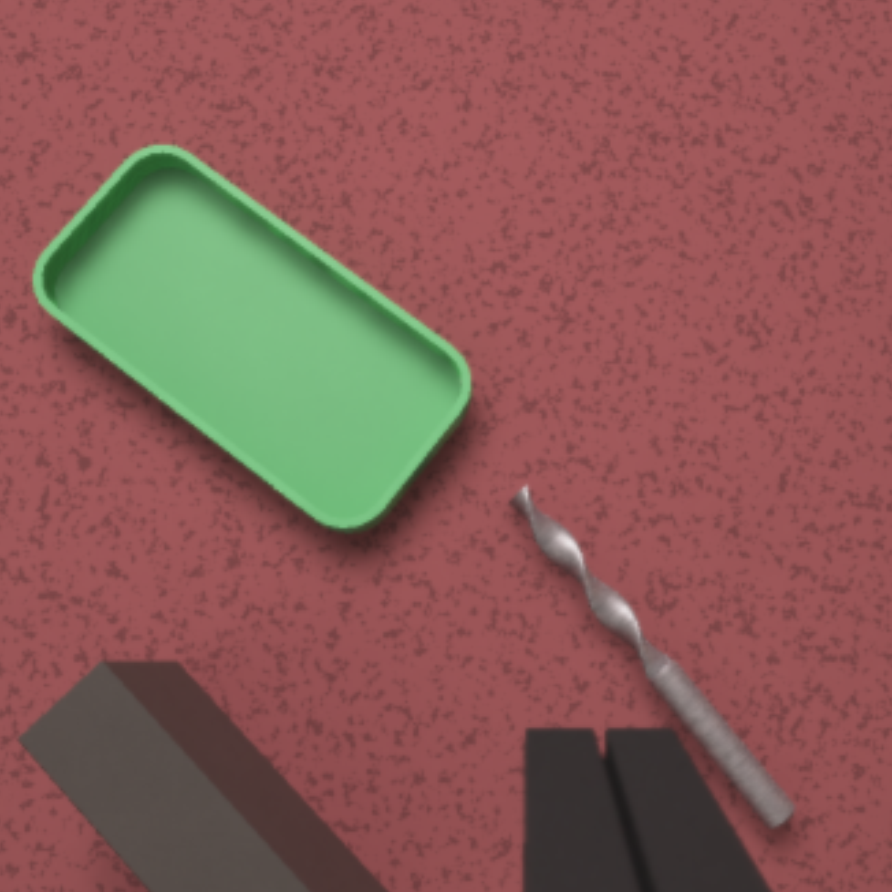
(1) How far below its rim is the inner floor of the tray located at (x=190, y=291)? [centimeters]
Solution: 0.8
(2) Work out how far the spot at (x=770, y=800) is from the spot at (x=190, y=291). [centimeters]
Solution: 20.7
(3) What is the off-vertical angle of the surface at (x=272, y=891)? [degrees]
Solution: 90
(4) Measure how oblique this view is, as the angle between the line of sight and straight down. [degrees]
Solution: 14
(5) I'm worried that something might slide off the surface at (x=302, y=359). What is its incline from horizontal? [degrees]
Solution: 0
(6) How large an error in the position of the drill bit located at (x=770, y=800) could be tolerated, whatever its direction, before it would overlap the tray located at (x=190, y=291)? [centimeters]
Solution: 2.4
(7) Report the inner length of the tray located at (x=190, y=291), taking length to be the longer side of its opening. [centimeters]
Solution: 11.4
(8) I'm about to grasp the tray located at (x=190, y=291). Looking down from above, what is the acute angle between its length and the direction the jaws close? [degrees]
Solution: 37
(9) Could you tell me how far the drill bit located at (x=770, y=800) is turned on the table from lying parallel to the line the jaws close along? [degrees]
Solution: 51
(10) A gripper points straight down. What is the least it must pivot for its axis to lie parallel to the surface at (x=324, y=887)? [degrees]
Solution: 1
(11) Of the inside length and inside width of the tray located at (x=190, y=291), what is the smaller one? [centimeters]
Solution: 5.4
